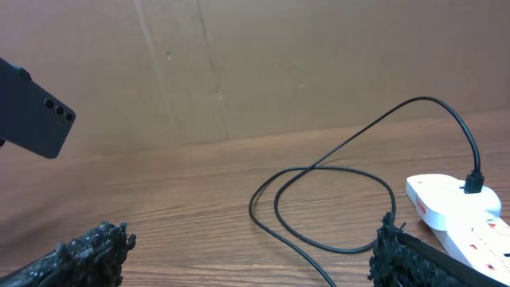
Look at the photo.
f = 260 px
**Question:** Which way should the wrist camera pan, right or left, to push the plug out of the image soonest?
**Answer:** Left.

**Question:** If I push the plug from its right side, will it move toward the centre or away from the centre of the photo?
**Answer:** Toward the centre.

